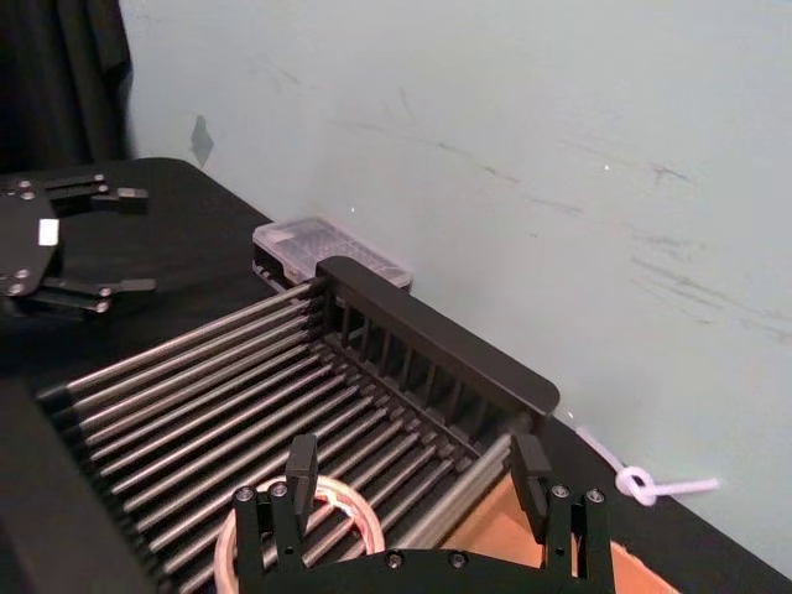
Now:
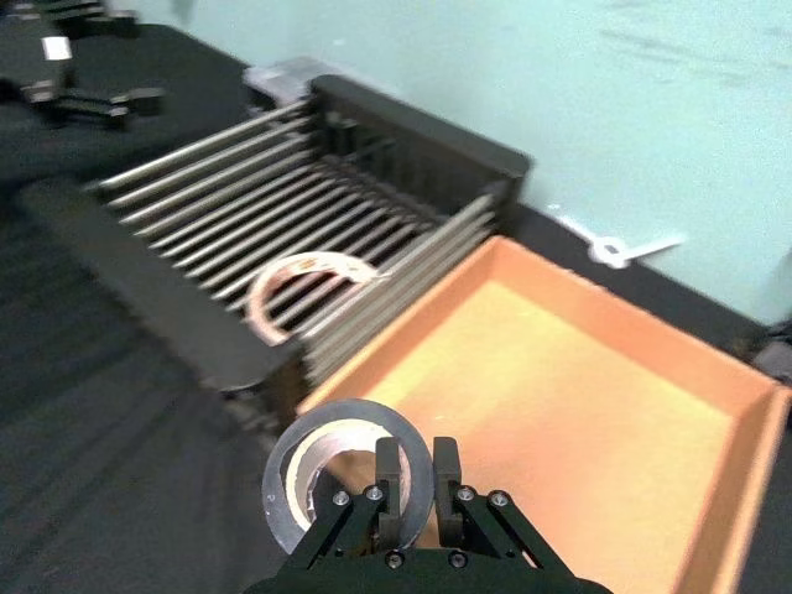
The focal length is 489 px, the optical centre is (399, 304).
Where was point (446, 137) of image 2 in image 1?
[462, 351]
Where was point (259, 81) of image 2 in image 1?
[269, 242]
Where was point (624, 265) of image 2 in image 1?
[654, 502]
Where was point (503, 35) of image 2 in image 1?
[526, 240]
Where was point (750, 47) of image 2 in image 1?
out of view
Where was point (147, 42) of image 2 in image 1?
[163, 179]
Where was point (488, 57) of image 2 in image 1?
[508, 257]
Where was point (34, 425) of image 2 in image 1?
out of view
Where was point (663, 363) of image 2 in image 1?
out of view
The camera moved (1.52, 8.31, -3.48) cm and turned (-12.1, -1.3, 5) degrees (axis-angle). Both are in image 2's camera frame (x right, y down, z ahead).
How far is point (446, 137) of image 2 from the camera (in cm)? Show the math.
Same point in image 1: (462, 351)
Lens distortion: small
With the camera's turn undone = (462, 351) rotated by (12.1, 1.3, -5) degrees = (473, 241)
Parallax in y = 241 - 137 = 104 px
Pixels from centre = 241 - 304 = -63 px
Depth = (focal length * move down - pixels from centre * move ahead) / parallax = (489 * 8.31 - (-63) * (-3.48)) / 104 = (4063.59 - 219.24) / 104 = 3844.35 / 104 = 37.0 cm
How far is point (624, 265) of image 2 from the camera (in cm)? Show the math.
Same point in image 1: (654, 502)
Lens distortion: small
With the camera's turn undone = (654, 502) rotated by (12.1, 1.3, -5) degrees = (665, 370)
Parallax in y = 370 - 265 = 105 px
Pixels from centre = 370 - 304 = 66 px
Depth = (focal length * move down - pixels from centre * move ahead) / parallax = (489 * 8.31 - 66 * (-3.48)) / 105 = (4063.59 - (-229.68)) / 105 = 4293.27 / 105 = 40.9 cm
